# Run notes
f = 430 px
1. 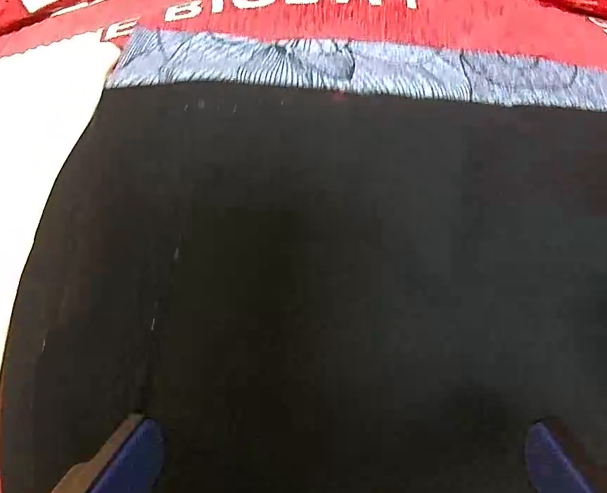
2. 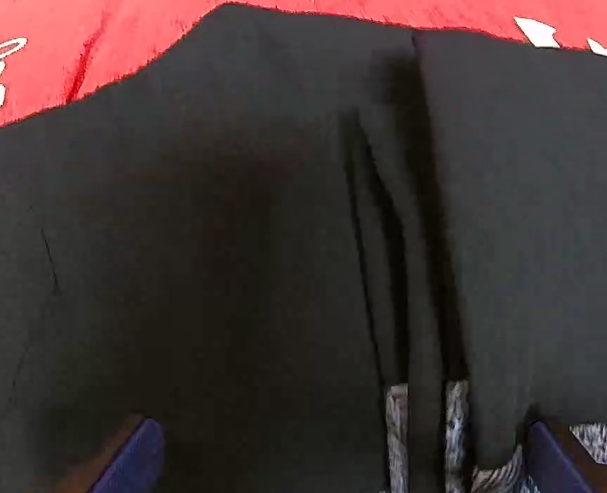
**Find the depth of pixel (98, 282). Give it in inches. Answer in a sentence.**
It's roughly 5.1 inches from the lens.

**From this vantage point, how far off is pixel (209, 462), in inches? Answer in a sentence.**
The depth is 4.3 inches.

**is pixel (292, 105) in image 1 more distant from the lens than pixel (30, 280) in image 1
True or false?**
True.

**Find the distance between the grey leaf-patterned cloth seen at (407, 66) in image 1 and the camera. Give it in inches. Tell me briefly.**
8.8 inches, roughly.

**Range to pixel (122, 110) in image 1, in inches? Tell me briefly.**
Close to 8.2 inches.

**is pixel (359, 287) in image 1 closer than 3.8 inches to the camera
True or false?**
False.

